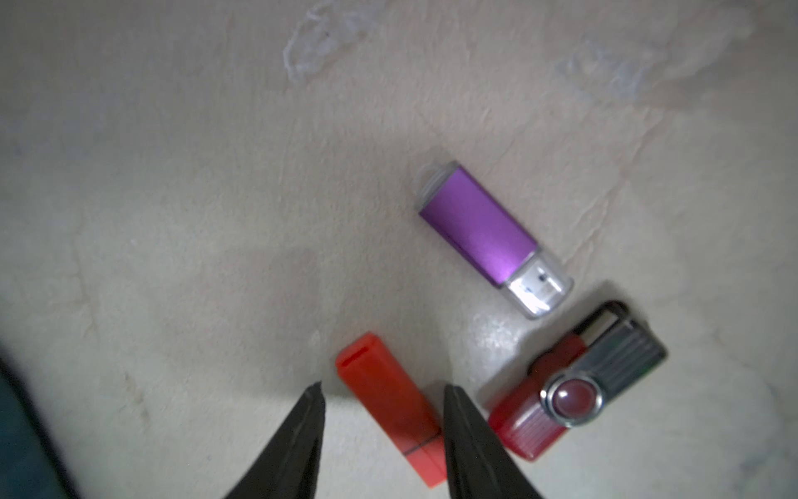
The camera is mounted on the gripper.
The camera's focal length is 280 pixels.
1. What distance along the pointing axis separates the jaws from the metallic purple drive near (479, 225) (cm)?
~0.9 centimetres.
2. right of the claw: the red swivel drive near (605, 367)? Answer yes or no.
Yes.
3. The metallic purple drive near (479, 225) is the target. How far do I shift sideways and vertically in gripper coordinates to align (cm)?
2.5 centimetres right and 5.7 centimetres up.
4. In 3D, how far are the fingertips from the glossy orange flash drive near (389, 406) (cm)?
~0.7 centimetres.
